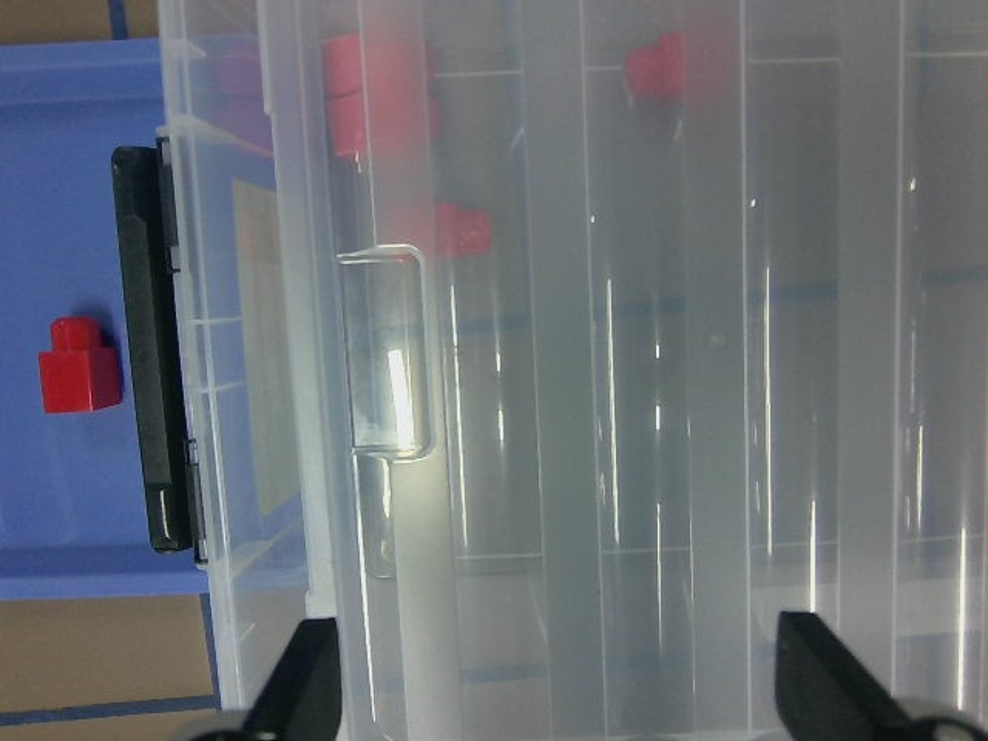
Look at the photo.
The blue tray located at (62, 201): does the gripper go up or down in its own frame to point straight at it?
up
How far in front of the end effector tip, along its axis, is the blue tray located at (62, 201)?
around 29.9 centimeters
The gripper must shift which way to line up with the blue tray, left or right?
left
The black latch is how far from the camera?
around 30.9 centimeters
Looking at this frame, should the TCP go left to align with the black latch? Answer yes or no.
yes
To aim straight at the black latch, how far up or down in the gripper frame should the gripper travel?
4.7 centimeters up
